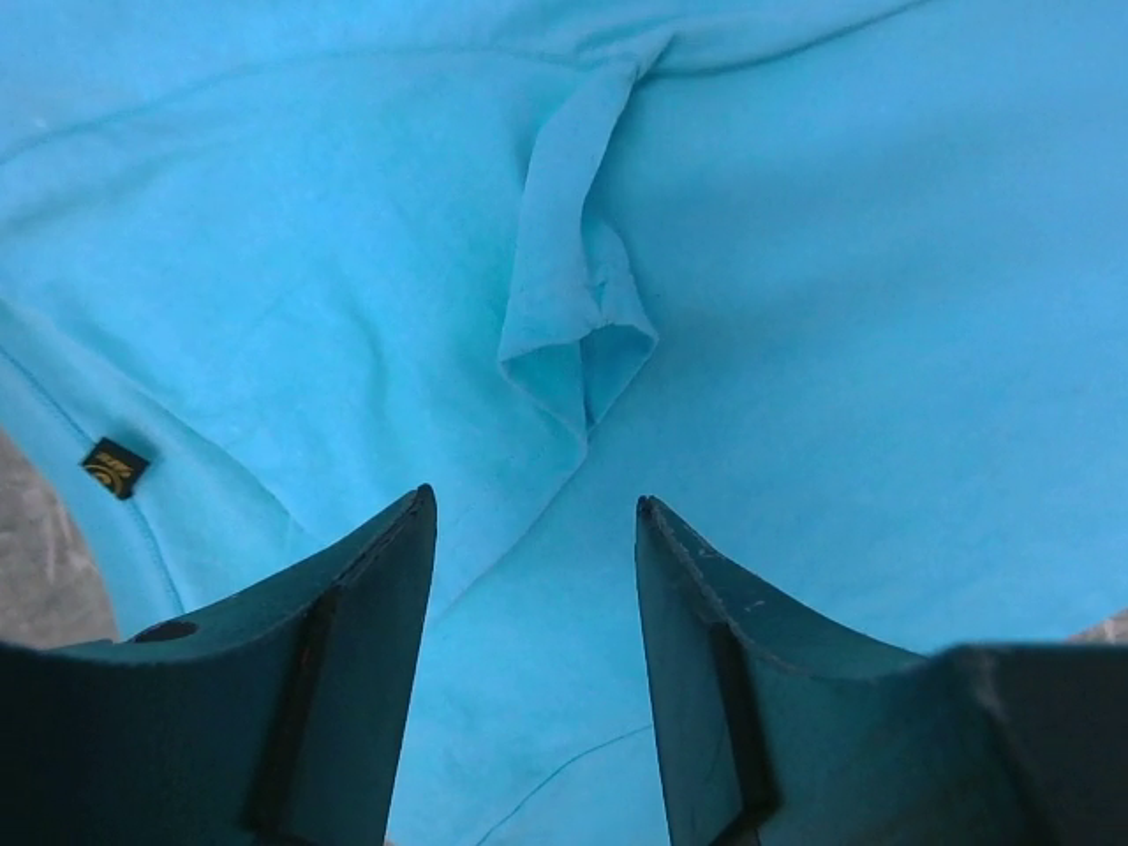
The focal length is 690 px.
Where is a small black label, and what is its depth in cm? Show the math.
Location: (111, 462)
Edge pixels: (91, 455), (136, 482)
Span in the image = sqrt((136 - 91)^2 + (482 - 455)^2) = 52 px
True span ≈ 1.6 cm
Distance from the camera = focal length * true span / span in the image = 690 * 1.6 / 52 = 21.2 cm
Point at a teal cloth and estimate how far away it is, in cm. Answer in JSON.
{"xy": [326, 256], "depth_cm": 21.1}
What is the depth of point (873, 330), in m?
0.229
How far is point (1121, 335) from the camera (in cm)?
23.5
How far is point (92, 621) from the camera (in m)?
0.241
